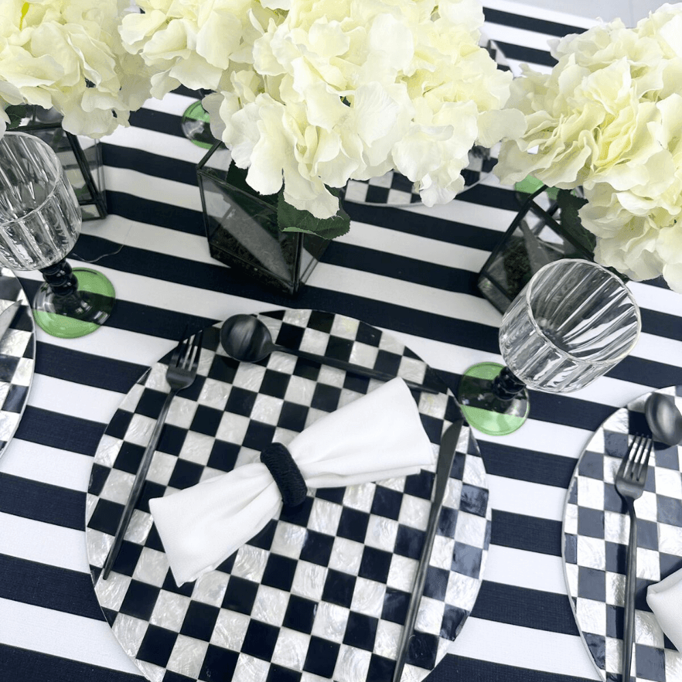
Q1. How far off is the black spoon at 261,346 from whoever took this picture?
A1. Around 705 mm.

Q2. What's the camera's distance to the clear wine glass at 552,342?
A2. Looks like 665 mm.

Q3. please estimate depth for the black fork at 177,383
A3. It's roughly 697 mm from the lens.

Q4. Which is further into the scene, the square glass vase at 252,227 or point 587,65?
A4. Probably the square glass vase at 252,227.

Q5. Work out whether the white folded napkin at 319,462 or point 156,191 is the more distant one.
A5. I think point 156,191.

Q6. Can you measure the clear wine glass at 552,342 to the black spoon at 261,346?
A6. 221 mm

